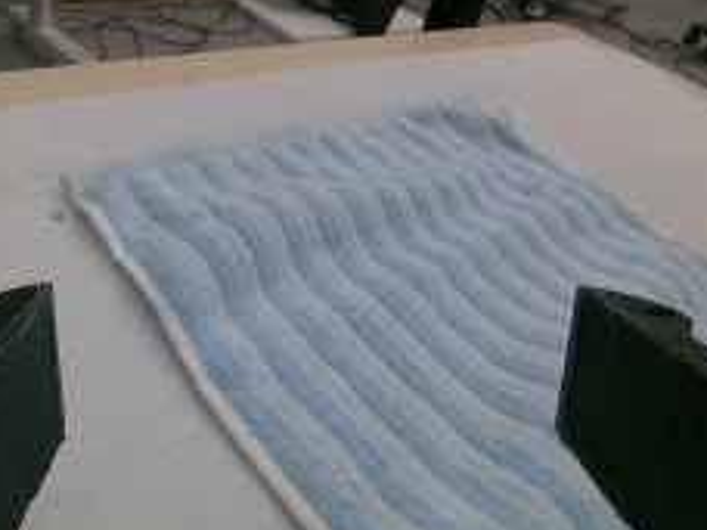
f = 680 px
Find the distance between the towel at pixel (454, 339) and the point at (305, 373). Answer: 6 cm
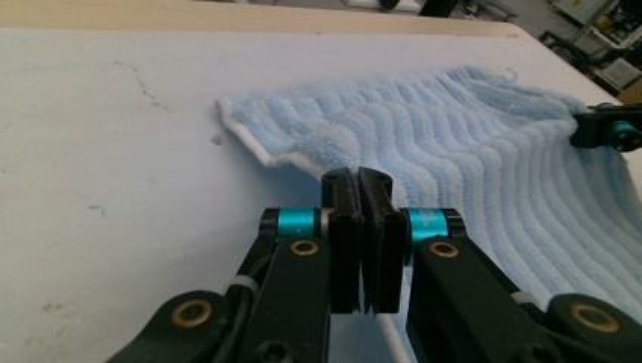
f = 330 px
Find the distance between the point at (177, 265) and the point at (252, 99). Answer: 10 cm
